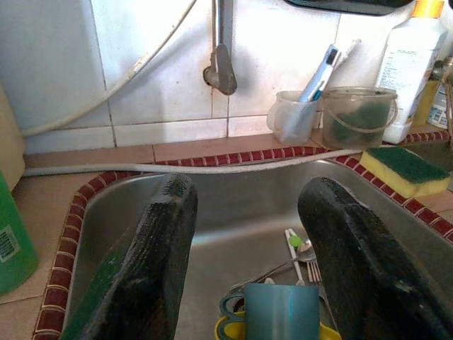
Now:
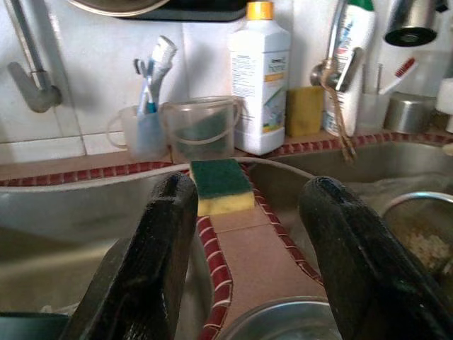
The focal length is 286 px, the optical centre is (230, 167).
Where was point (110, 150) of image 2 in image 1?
[249, 133]
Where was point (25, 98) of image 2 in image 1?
[223, 80]
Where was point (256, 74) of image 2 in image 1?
[418, 69]
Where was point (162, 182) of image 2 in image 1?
on the gripper
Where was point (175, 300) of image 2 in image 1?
on the gripper
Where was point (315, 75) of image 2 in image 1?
[435, 71]
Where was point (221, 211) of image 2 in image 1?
[424, 193]
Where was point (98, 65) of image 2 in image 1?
[262, 49]
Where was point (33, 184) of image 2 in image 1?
[204, 165]
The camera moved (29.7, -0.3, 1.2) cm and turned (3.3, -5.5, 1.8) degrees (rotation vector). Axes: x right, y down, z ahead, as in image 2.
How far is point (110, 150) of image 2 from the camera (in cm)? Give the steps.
In image 1: (249, 133)
Lens distortion: small
With the camera's turn undone = (249, 133) rotated by (-3.3, 5.5, -1.8) degrees = (276, 148)
Disparity in x = 276 - 110 = 166 px
Pixels from centre = 276 - 230 = 46 px
Depth = (focal length * move right - pixels from centre * move ahead) / disparity = (286 * 29.7 - 46 * 1.2) / 166 = (8494.2 - 55.2) / 166 = 8439 / 166 = 50.8 cm
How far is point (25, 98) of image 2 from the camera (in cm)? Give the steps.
In image 1: (223, 80)
Lens distortion: small
With the camera's turn undone = (223, 80) rotated by (-3.3, 5.5, -1.8) degrees = (248, 97)
Disparity in x = 248 - 25 = 223 px
Pixels from centre = 248 - 230 = 18 px
Depth = (focal length * move right - pixels from centre * move ahead) / disparity = (286 * 29.7 - 18 * 1.2) / 223 = (8494.2 - 21.6) / 223 = 8472.6 / 223 = 38.0 cm
